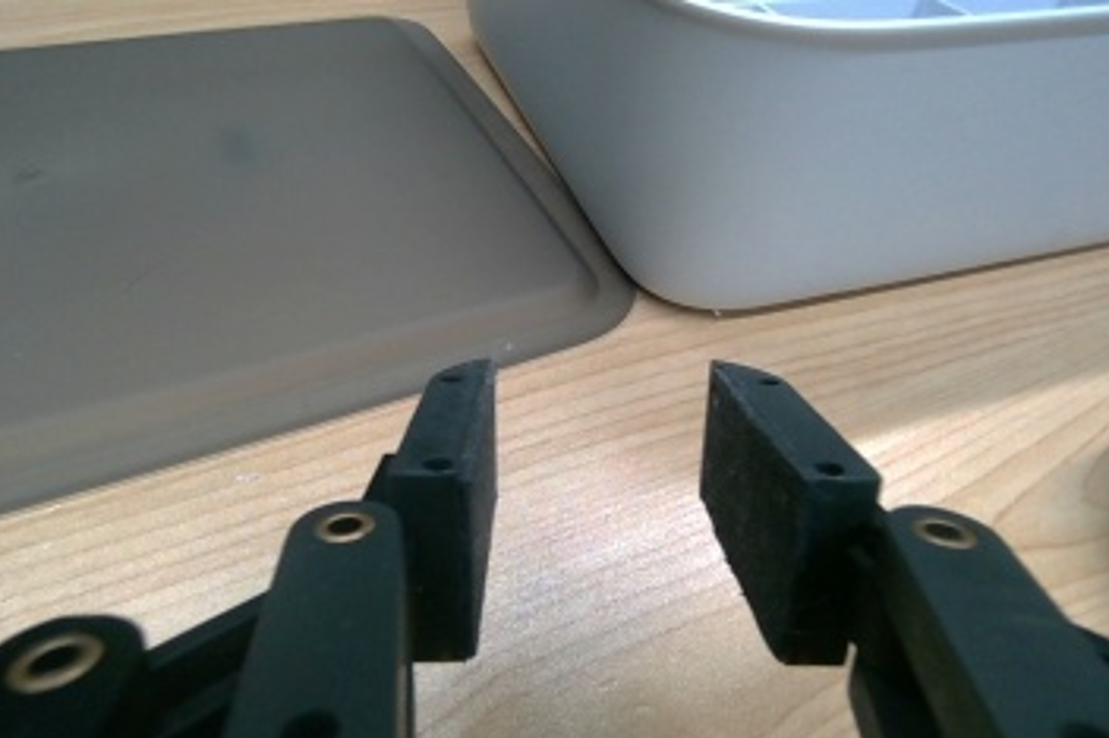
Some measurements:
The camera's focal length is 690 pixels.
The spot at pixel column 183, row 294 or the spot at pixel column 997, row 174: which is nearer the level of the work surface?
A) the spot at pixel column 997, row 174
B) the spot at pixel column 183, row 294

B

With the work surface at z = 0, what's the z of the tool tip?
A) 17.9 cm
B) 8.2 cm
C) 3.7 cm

C

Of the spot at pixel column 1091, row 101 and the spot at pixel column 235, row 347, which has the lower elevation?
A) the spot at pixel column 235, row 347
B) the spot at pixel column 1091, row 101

A

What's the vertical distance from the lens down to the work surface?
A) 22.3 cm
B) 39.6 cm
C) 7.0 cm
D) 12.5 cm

D

